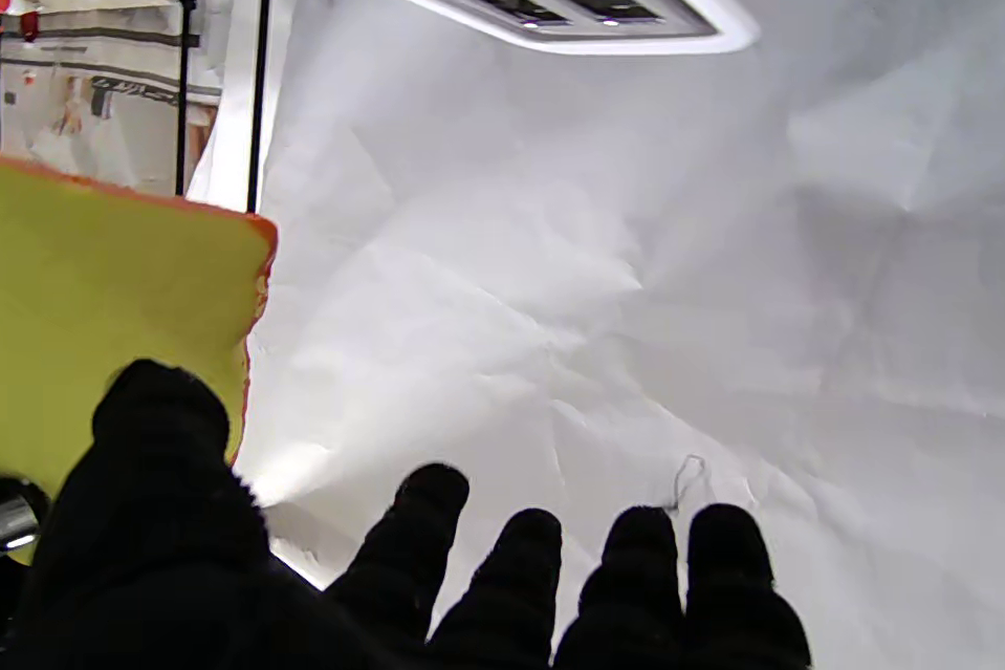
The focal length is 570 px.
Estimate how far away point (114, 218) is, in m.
0.163
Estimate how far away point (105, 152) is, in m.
1.763
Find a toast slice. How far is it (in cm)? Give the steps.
Position in the image: (38, 303)
Edges: (9, 475), (64, 174)
Size in the image = √((64 - 9)² + (475 - 174)²) = 306 px
Real size ≈ 9.2 cm
Distance from the camera = focal length × real size / size in the image = 570 × 9.2 / 306 = 17.1 cm
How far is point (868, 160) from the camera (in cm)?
64.9
